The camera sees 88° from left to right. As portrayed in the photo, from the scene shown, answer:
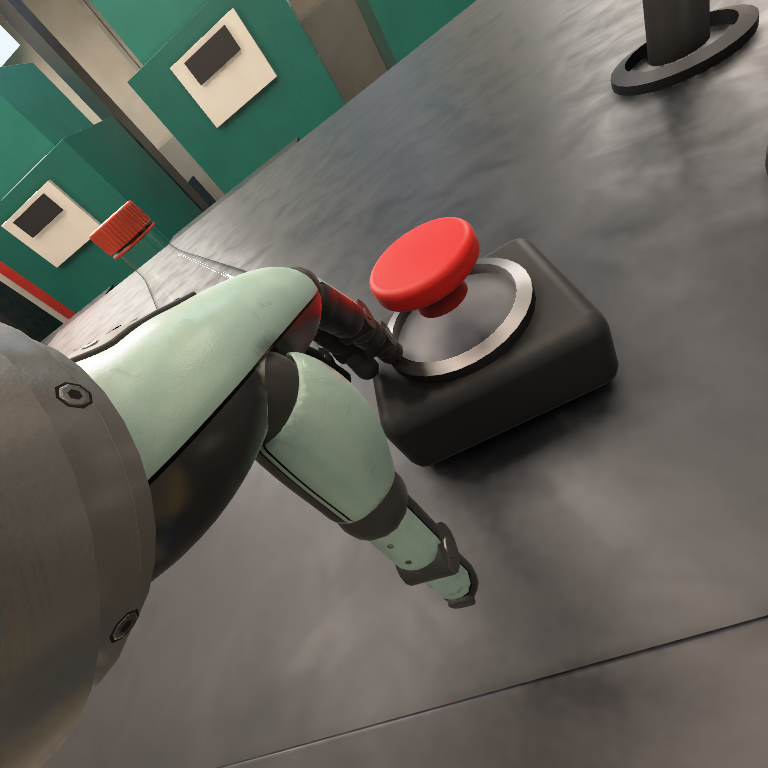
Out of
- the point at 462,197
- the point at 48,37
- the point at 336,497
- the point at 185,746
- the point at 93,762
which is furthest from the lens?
the point at 48,37

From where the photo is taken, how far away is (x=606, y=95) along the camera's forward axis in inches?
15.00

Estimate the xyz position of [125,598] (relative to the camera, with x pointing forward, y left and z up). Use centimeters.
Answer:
(5.0, 3.2, -2.7)

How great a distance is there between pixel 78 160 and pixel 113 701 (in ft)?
11.875

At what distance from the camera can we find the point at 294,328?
104 mm

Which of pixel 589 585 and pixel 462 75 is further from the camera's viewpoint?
pixel 462 75

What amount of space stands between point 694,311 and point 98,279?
161.69 inches

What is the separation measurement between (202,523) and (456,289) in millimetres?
161

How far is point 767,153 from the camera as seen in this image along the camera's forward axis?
0.738 ft

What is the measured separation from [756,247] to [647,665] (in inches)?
8.28

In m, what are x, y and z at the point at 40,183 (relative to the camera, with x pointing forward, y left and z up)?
(2.817, 2.429, 1.418)

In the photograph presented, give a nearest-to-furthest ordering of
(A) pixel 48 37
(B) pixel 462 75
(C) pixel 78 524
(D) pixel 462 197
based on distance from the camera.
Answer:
1. (C) pixel 78 524
2. (D) pixel 462 197
3. (B) pixel 462 75
4. (A) pixel 48 37

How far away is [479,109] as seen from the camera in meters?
0.541

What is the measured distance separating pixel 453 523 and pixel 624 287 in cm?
16.9

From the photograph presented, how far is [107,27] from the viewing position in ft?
11.615

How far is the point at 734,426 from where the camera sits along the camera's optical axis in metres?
0.163

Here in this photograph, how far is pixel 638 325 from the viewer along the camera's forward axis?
0.214 meters

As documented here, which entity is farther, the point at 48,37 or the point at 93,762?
the point at 48,37

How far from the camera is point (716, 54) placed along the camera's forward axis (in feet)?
1.027

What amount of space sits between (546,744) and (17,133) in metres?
4.033

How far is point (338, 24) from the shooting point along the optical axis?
3.658 metres

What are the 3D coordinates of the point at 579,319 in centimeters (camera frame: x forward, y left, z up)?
(17.7, -8.7, 2.9)
